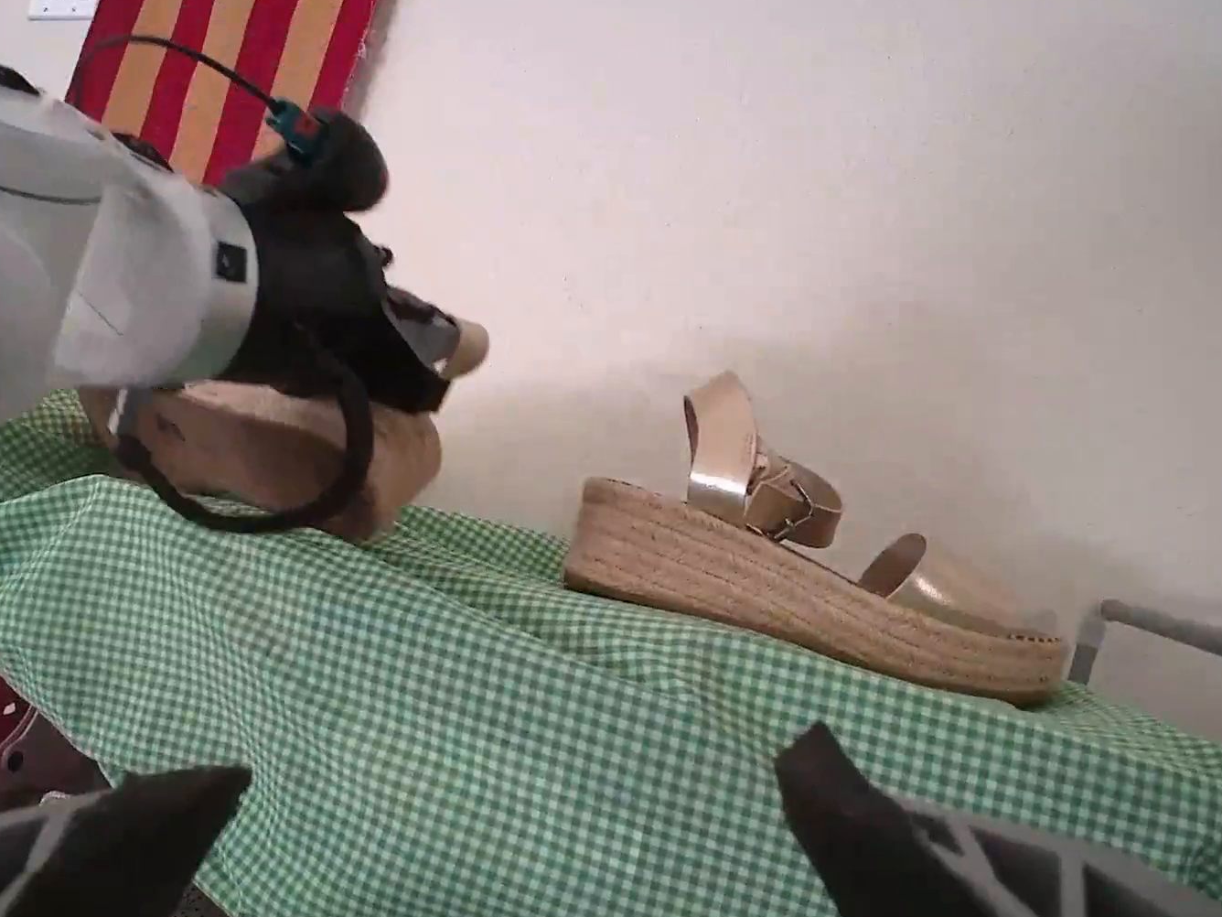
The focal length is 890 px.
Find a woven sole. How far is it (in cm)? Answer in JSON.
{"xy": [644, 548], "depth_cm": 42.6}
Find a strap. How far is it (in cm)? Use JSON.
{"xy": [742, 485], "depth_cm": 40.6}
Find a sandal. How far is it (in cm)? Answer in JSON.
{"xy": [921, 618], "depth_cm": 39.9}
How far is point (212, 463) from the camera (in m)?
0.36
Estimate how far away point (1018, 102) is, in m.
0.59
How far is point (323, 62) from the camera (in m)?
0.78
